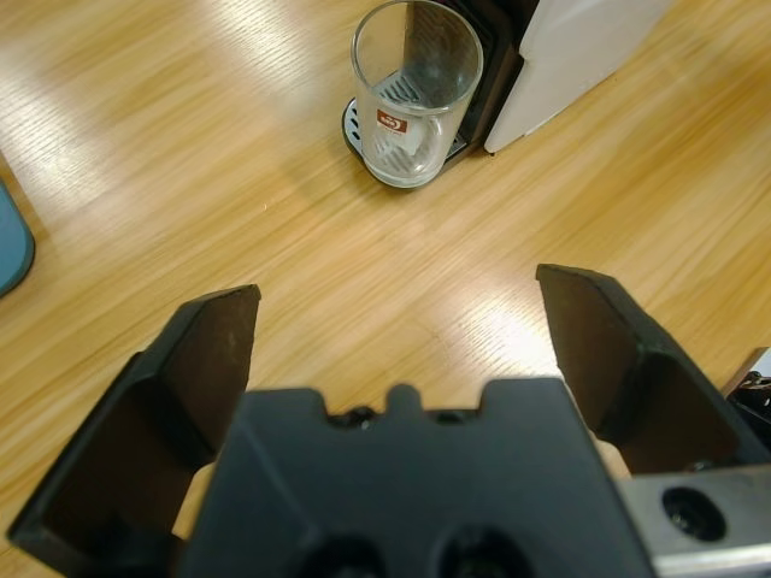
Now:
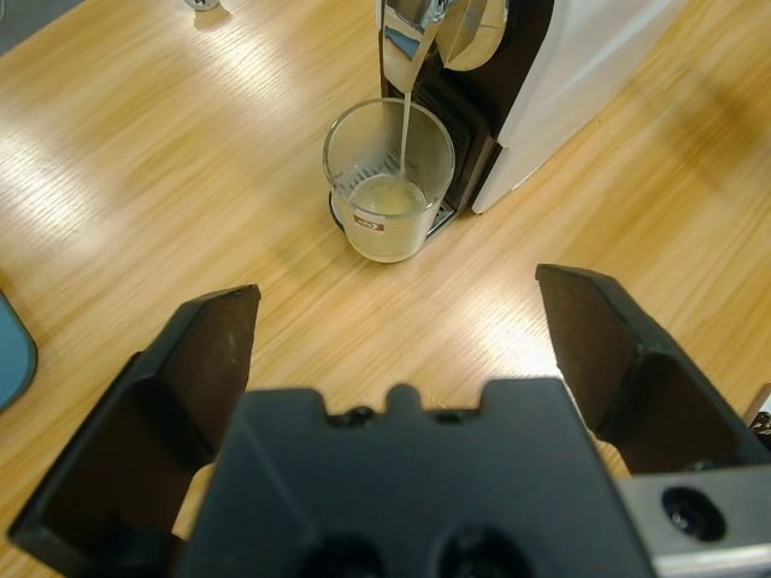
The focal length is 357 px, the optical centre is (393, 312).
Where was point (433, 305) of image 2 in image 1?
[438, 238]
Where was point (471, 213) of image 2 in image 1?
[483, 152]
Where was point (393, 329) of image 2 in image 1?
[396, 258]
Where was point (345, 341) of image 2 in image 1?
[347, 265]
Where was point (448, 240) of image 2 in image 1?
[458, 177]
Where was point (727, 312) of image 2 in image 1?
[726, 275]
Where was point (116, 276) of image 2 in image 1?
[121, 179]
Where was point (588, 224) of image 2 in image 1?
[598, 176]
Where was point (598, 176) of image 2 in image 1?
[611, 131]
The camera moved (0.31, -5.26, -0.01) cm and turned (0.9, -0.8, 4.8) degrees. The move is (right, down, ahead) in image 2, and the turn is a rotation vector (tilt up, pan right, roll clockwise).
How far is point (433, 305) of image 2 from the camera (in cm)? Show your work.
In image 1: (438, 238)
Lens distortion: small
Without the rotation = (438, 238) rotated by (-0.9, 0.8, -4.8) degrees = (437, 240)
Shift in y = 240 - 305 = -65 px
Pixels from centre = 240 - 312 = -72 px
Depth = (focal length * move down - pixels from centre * move ahead) / shift = (357 * (-5.26) - (-72) * (-0.01)) / (-65) = (-1877.82 - 0.72) / (-65) = -1878.54 / (-65) = 28.9 cm
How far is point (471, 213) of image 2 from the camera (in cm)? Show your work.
In image 1: (483, 152)
Lens distortion: small
Without the rotation = (483, 152) rotated by (-0.9, 0.8, -4.8) degrees = (474, 151)
Shift in y = 151 - 213 = -62 px
Pixels from centre = 151 - 312 = -161 px
Depth = (focal length * move down - pixels from centre * move ahead) / shift = (357 * (-5.26) - (-161) * (-0.01)) / (-62) = (-1877.82 - 1.61) / (-62) = -1879.43 / (-62) = 30.3 cm
